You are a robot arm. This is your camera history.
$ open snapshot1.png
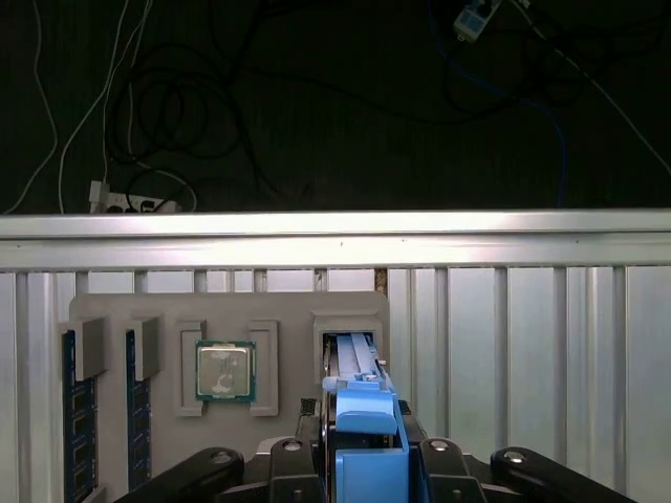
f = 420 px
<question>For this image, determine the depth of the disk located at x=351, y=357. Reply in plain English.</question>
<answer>The estimated depth of the disk located at x=351, y=357 from the camera is 18.5 centimeters.</answer>
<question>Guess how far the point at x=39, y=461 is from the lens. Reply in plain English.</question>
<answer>The photo places the point at x=39, y=461 at a depth of 27.5 centimeters.</answer>
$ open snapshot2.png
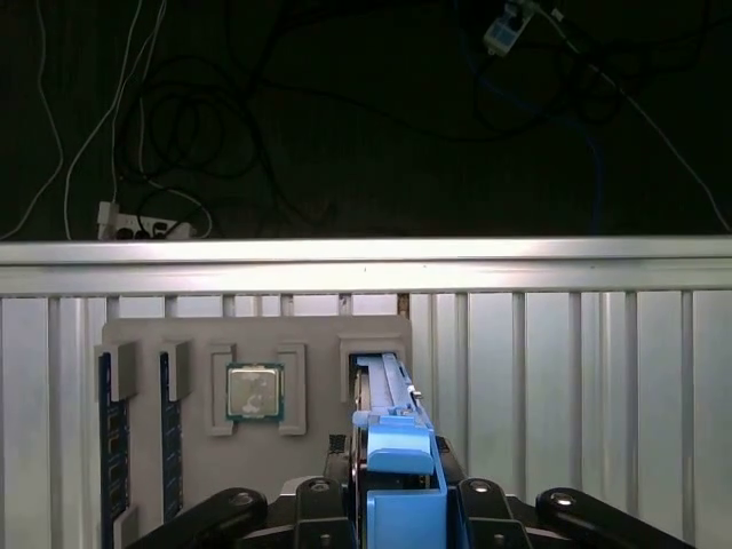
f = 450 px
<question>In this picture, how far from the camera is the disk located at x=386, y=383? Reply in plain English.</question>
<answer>Judging by eye, the disk located at x=386, y=383 is 20.2 centimeters from the camera.</answer>
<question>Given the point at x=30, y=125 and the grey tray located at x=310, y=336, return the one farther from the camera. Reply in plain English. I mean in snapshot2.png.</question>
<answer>Between the point at x=30, y=125 and the grey tray located at x=310, y=336, the greater distance from the camera belongs to the point at x=30, y=125.</answer>
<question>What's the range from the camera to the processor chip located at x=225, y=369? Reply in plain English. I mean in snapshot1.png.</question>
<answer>The distance between the camera and the processor chip located at x=225, y=369 comes out to 25.4 centimeters.</answer>
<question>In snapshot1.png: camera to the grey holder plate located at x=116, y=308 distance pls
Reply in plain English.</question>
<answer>Seen from the camera, the grey holder plate located at x=116, y=308 lies at a depth of 26.7 centimeters.</answer>
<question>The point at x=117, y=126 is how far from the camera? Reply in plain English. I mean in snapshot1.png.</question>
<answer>The z-distance from the camera to the point at x=117, y=126 is 112.2 centimeters.</answer>
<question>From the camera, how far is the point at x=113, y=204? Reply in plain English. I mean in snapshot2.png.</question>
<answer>The range from the camera to the point at x=113, y=204 is 113.5 centimeters.</answer>
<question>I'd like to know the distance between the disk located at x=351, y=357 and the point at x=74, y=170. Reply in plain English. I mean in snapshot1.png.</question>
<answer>A string stretched from the disk located at x=351, y=357 to the point at x=74, y=170 would measure 121.9 centimeters.</answer>
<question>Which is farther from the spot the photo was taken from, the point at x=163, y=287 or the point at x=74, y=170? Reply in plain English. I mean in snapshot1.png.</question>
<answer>As for the point at x=163, y=287 and the point at x=74, y=170, the farther away is the point at x=74, y=170.</answer>
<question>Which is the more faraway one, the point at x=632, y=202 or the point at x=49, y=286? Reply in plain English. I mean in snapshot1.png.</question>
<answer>When the point at x=632, y=202 and the point at x=49, y=286 are compared by camera distance, the farther is the point at x=632, y=202.</answer>
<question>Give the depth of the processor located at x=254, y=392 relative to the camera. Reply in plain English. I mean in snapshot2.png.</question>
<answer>Looking through the camera, the processor located at x=254, y=392 is about 29.0 centimeters away.</answer>
